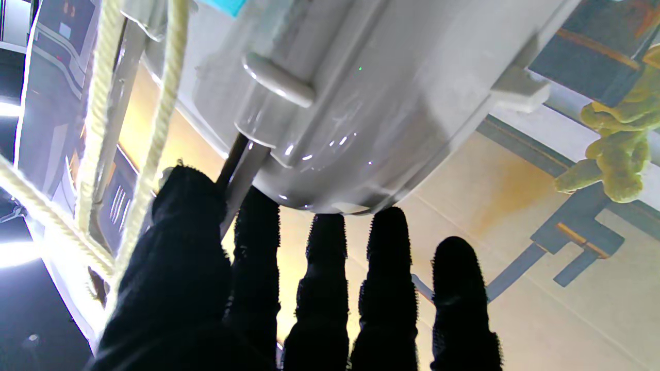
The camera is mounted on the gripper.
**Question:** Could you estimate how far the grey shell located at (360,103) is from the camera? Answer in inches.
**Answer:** 3.1 in

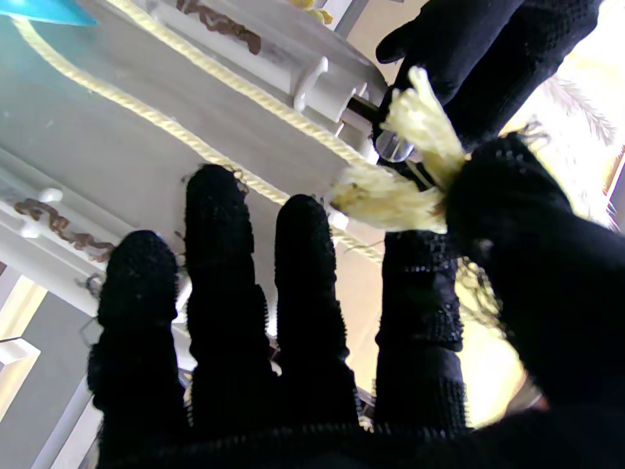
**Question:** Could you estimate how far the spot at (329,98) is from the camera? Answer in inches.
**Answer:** 6.0 in

